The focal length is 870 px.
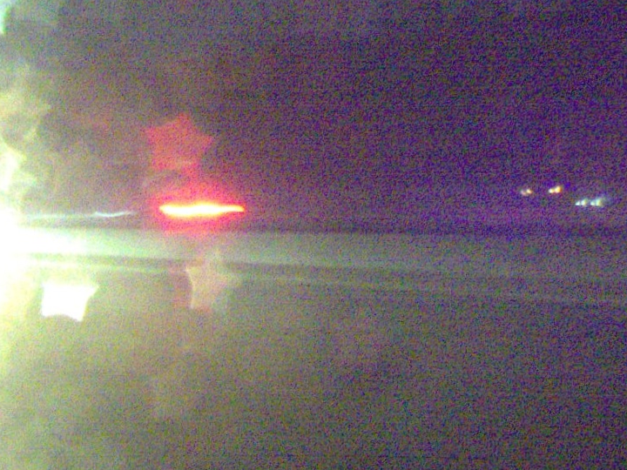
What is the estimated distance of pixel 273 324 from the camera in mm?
11013

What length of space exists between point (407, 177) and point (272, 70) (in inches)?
578

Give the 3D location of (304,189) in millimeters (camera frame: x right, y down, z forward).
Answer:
(-600, -2529, 49561)

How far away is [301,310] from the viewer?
12.4 metres

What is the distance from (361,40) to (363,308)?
54.5 meters

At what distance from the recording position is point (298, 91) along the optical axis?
5672cm

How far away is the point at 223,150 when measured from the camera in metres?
54.7

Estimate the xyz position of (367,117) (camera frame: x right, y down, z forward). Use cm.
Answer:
(307, -670, 5078)

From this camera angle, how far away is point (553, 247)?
13.4m

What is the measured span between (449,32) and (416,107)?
44.5 feet

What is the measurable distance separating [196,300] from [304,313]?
8.09ft

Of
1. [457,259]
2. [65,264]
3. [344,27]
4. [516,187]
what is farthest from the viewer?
[344,27]

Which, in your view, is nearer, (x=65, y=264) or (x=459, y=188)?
(x=65, y=264)

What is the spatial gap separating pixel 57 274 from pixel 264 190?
108 feet

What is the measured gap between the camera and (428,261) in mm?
14683

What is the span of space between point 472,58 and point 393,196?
854 centimetres

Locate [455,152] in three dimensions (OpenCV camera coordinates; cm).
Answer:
(721, -412, 4515)

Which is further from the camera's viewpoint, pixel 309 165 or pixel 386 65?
pixel 386 65

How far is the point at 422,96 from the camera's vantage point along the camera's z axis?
46.1 meters

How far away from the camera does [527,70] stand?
4251 centimetres

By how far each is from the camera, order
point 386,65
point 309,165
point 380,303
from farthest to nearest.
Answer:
point 386,65 → point 309,165 → point 380,303

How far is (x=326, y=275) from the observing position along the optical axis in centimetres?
1585

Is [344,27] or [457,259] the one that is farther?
[344,27]
